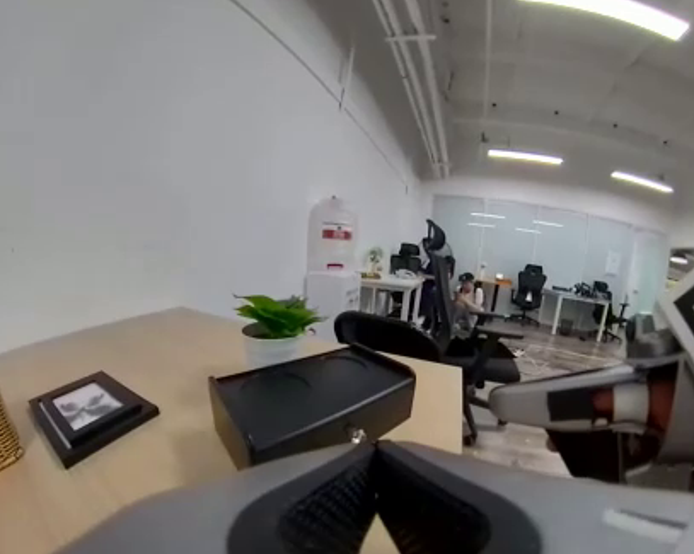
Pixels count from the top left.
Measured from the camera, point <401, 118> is 333.5 cm away.
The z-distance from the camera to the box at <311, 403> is 25.9 cm.
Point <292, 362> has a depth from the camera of 35.4 cm.
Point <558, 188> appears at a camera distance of 381.3 cm.
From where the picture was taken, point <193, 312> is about 82.0 cm away.
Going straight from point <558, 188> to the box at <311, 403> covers 557.3 cm.
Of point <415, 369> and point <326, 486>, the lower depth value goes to point <326, 486>.
